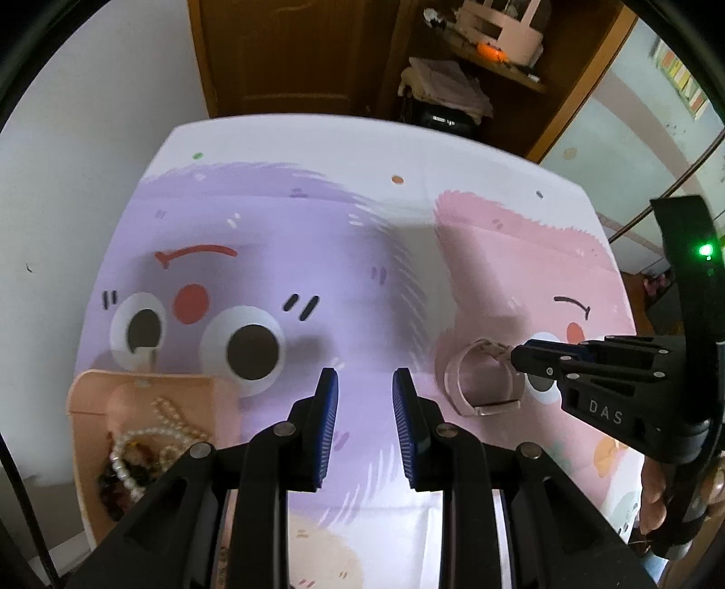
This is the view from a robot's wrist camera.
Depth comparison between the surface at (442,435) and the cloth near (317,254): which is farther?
the cloth near (317,254)
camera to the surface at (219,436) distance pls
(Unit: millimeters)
123 millimeters
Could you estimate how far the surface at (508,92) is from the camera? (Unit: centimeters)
61.8 centimeters
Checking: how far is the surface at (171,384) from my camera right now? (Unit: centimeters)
15.8 centimeters
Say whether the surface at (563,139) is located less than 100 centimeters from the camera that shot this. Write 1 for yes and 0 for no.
1
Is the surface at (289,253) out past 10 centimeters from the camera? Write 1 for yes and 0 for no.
1
